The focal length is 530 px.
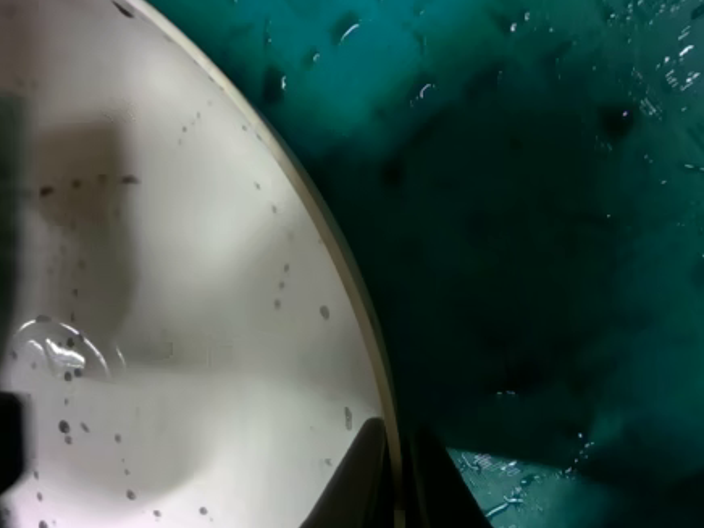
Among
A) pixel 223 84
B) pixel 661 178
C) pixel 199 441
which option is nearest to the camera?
pixel 661 178

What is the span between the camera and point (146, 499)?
12.7 cm

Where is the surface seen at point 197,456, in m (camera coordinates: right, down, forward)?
(-0.033, 0.042, 0.118)

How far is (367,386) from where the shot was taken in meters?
0.098

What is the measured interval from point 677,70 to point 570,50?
1.5 cm

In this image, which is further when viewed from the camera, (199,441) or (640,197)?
(199,441)

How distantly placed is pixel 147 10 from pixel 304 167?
4.1 cm

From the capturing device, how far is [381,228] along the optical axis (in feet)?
0.308

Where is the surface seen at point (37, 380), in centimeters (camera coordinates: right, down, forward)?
(-7.5, 2.8, 13.3)

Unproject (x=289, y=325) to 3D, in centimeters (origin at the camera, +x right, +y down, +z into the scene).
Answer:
(-1.2, 1.2, 10.2)

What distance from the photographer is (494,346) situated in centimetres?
9.1

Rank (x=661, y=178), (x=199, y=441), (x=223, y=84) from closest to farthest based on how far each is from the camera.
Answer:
(x=661, y=178) → (x=223, y=84) → (x=199, y=441)

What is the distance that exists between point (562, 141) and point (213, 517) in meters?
0.106

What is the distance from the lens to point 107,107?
0.108 meters

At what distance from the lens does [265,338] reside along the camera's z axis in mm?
105

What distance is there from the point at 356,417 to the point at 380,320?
20mm

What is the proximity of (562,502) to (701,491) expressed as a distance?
0.075 ft

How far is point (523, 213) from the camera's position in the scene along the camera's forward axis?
8.4cm

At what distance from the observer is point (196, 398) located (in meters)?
0.115

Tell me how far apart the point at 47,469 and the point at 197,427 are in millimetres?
53

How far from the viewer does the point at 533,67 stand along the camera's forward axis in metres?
0.079

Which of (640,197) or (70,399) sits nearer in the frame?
(640,197)
